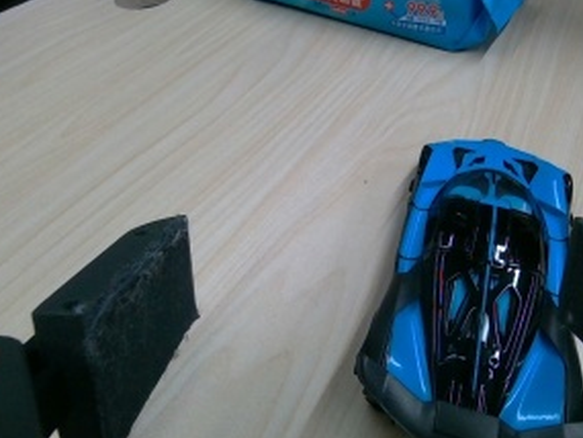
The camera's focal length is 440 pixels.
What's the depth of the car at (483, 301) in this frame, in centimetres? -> Approx. 14 cm
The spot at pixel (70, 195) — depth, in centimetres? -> Approx. 23 cm
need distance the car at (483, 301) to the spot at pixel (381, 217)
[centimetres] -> Approx. 7 cm
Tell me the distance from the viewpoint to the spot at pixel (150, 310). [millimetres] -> Approx. 79 mm
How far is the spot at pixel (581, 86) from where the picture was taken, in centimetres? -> Approx. 26 cm
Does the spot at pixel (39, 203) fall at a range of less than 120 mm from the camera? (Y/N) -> N
